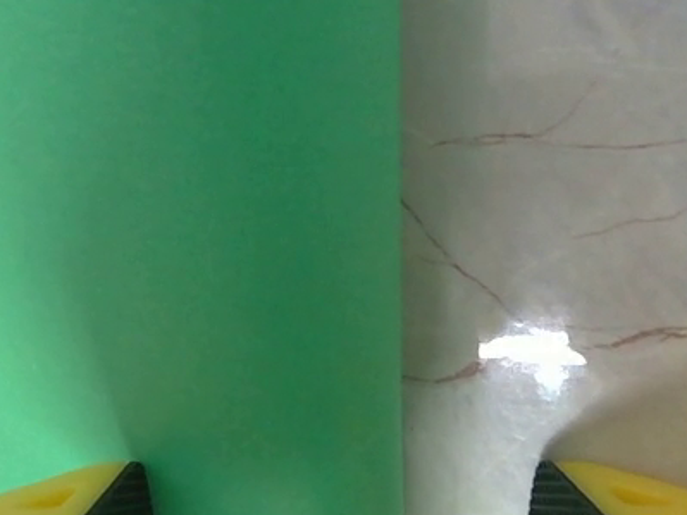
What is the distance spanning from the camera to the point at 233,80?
0.273 ft

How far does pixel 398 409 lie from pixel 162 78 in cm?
5.7

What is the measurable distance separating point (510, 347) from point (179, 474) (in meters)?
0.060

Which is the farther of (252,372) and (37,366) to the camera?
(37,366)

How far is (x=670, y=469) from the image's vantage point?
84 millimetres

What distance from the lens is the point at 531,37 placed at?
2.75 inches

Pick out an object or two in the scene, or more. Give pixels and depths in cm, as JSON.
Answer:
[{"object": "paper", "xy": [131, 135], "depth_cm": 9.3}]

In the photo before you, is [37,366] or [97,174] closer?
[97,174]

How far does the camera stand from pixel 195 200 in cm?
9.2

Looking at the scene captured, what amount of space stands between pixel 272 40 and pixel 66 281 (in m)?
0.057

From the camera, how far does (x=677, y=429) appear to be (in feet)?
0.266

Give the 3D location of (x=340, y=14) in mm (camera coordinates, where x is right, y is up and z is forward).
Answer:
(0, 28, 76)

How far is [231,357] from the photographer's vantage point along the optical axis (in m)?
0.100

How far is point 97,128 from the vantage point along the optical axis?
0.095m

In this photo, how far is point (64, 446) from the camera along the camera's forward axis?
0.129m

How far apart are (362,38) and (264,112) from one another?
0.015 metres

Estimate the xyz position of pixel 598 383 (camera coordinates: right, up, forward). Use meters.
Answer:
(0.031, -0.015, 0.083)

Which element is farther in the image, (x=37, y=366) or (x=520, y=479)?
(x=37, y=366)
